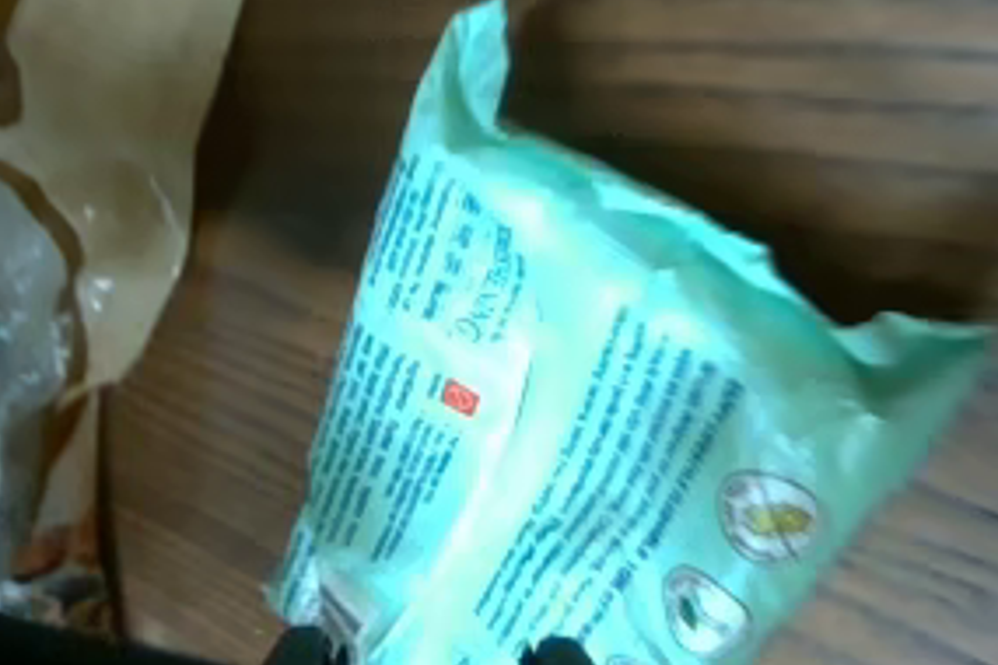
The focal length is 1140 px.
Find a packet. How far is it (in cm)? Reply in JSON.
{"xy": [614, 439], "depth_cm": 14.0}
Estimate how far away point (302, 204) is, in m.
0.202
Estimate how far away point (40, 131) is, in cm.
21.9
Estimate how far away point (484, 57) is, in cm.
14.3
